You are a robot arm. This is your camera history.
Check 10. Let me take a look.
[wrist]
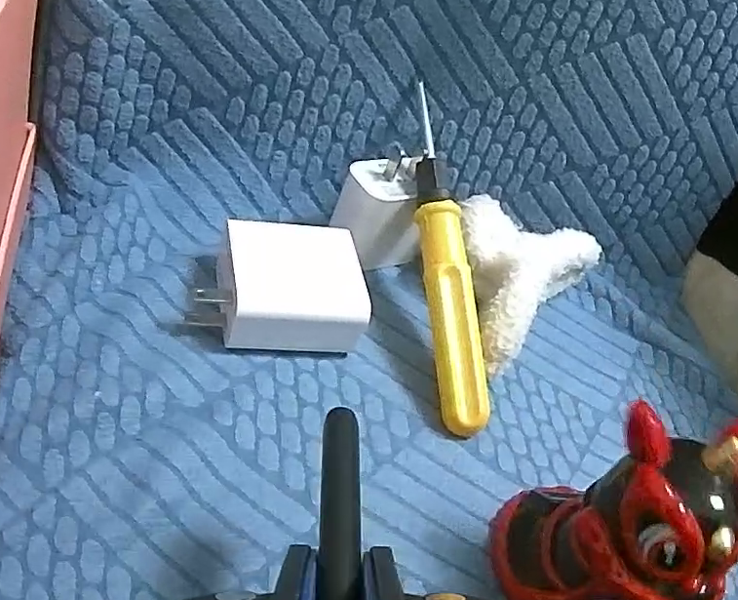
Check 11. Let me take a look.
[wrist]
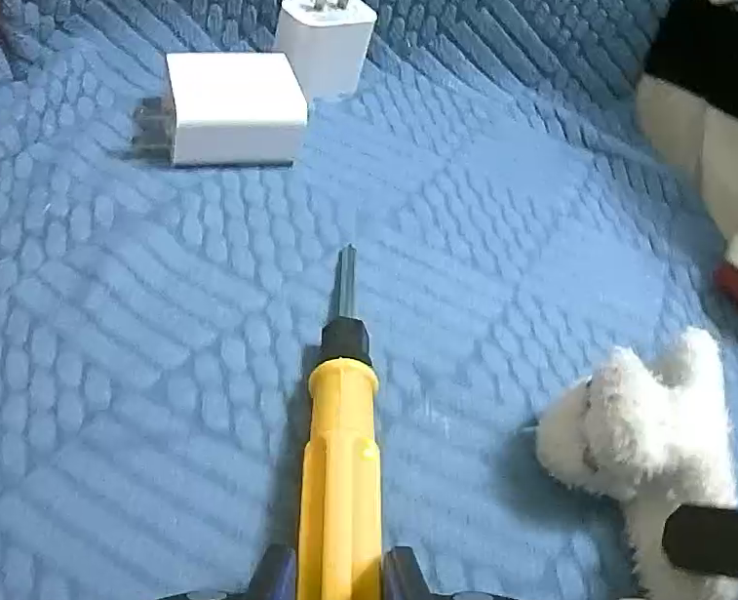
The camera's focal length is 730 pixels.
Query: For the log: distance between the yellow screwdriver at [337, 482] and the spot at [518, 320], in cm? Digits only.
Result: 13.8
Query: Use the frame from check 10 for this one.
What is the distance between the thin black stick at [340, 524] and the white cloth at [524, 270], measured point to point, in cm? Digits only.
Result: 19.7
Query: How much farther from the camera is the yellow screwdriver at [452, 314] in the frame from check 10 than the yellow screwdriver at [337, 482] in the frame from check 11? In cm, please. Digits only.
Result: 13.1
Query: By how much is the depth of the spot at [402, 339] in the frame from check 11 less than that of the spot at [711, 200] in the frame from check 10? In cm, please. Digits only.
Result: 13.5
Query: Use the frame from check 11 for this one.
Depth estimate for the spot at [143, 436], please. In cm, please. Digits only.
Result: 20.8
